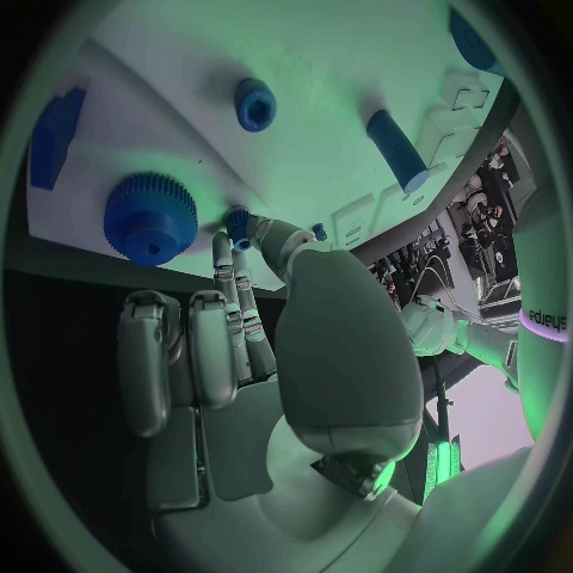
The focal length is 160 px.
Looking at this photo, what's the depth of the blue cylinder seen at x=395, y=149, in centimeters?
5.9 centimeters
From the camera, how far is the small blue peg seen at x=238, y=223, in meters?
0.114 meters
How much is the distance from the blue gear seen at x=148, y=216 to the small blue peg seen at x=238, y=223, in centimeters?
6.2 centimeters
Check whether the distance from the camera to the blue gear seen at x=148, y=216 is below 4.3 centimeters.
no
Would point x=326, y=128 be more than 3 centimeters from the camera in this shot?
yes
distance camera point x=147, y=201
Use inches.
2.5 inches
